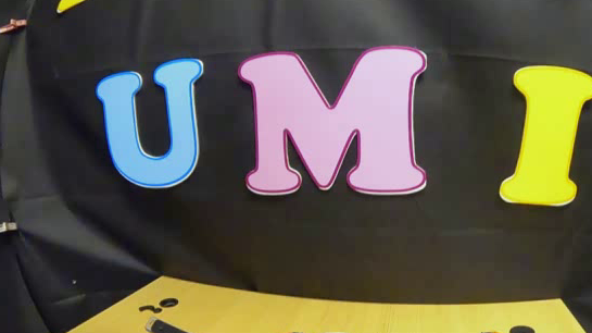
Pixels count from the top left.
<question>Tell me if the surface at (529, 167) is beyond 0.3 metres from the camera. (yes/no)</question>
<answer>Yes</answer>
